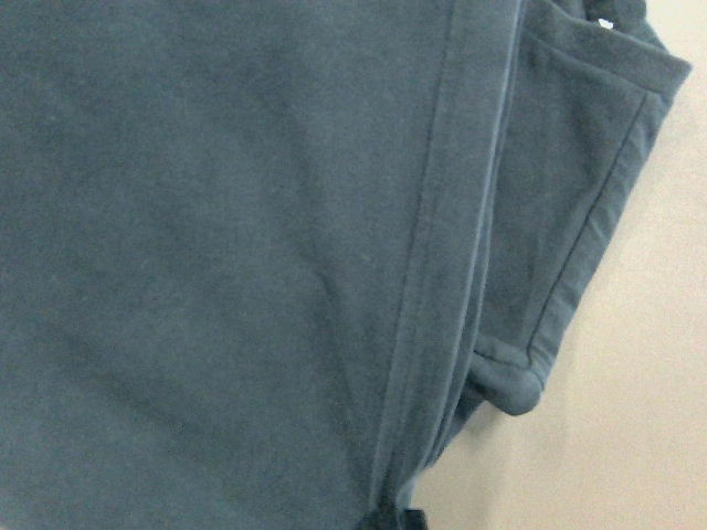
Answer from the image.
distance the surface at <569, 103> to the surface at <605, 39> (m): 0.028
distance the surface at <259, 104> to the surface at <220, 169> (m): 0.026
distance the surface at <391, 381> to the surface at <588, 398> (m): 0.081
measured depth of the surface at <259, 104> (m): 0.171
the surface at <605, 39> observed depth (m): 0.192
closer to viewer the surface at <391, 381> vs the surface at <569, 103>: surface at <391, 381>
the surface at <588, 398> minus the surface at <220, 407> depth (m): 0.032
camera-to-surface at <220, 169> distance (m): 0.166
